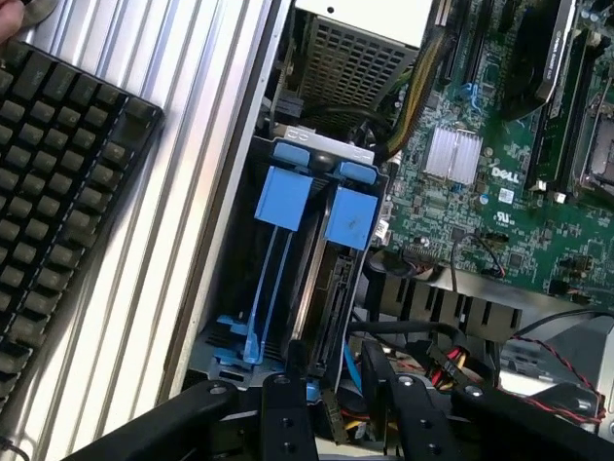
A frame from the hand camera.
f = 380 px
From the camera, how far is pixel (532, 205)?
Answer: 34.3 centimetres
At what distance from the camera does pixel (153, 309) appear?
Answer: 32.8 centimetres
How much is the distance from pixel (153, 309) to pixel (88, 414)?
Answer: 10.4 centimetres
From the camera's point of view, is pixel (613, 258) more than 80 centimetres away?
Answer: no
